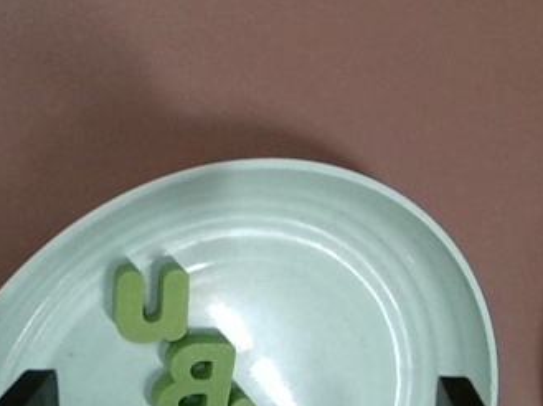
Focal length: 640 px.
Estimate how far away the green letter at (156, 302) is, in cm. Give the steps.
Actual size ≈ 2.3 cm
Opposite edges: (113, 302), (187, 302)
Apparent size = 187 - 113 = 74 px
Depth = focal length * actual size / apparent size = 640 * 2.3 / 74 = 19.9 cm
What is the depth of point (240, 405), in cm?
22.1
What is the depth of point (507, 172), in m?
0.268
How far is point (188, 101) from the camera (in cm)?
21.1
